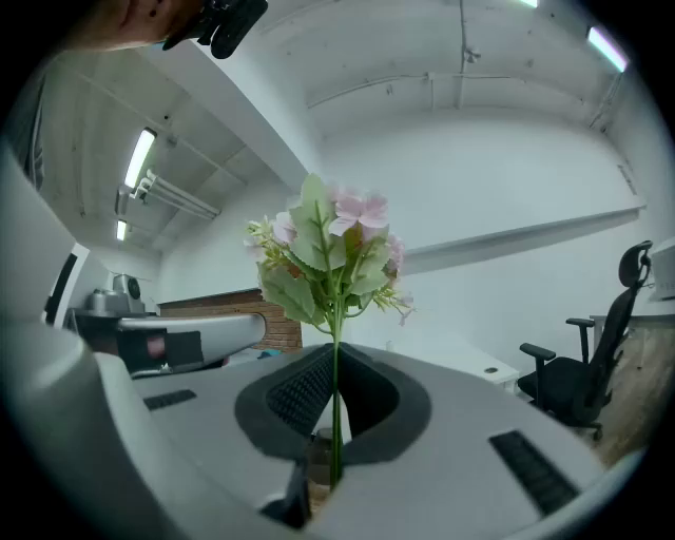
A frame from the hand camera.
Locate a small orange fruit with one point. No small orange fruit visible.
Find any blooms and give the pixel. column 328, row 245
